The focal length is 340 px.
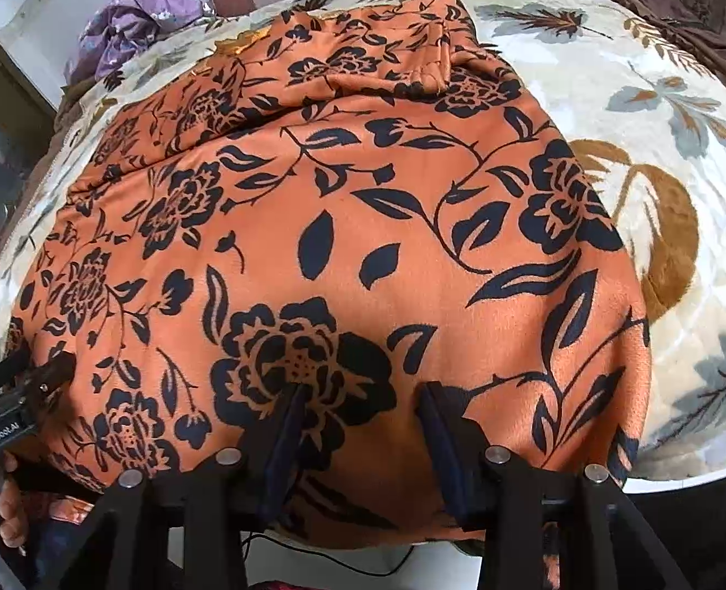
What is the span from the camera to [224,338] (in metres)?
0.144

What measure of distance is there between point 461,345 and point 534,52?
0.267 meters

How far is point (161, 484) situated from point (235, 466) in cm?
2.2

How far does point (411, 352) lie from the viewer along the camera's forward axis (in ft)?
0.409

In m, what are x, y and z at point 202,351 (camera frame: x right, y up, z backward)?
(-0.074, -0.026, -0.144)

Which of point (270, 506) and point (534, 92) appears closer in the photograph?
point (270, 506)

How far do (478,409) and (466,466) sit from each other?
0.137 ft

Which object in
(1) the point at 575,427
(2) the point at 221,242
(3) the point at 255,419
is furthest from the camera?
(2) the point at 221,242

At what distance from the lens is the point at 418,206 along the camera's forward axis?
0.148 metres

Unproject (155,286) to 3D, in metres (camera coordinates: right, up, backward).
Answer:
(-0.116, 0.005, -0.166)

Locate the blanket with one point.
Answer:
(685, 144)

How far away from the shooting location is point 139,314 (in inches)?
6.40

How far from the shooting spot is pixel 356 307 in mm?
135

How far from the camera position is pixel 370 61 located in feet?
0.746

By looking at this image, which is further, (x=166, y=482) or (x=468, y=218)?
(x=468, y=218)

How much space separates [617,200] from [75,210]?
0.425 metres

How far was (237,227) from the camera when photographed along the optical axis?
0.167m

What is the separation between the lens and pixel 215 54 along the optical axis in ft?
1.158

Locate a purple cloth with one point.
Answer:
(130,26)
